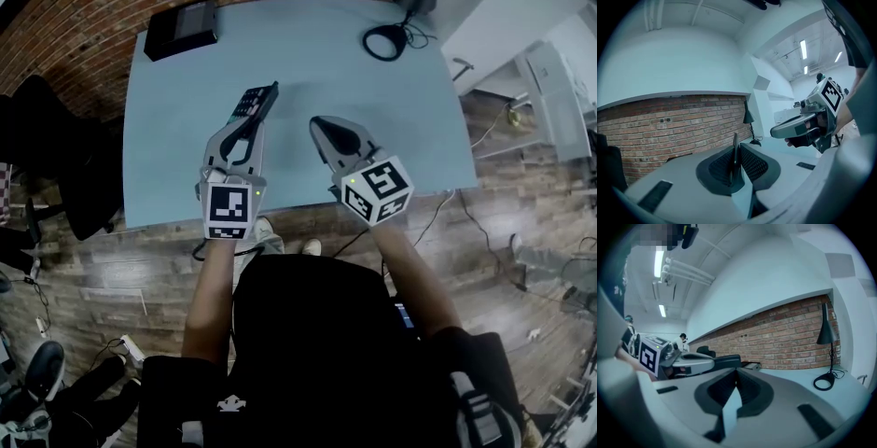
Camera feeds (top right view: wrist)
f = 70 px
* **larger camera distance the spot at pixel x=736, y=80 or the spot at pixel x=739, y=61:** The spot at pixel x=739, y=61
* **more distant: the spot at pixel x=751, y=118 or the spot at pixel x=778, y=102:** The spot at pixel x=778, y=102
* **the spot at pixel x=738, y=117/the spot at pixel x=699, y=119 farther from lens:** The spot at pixel x=738, y=117
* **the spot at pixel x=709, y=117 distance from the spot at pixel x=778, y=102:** 224.8 centimetres
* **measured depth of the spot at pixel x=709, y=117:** 68.6 centimetres
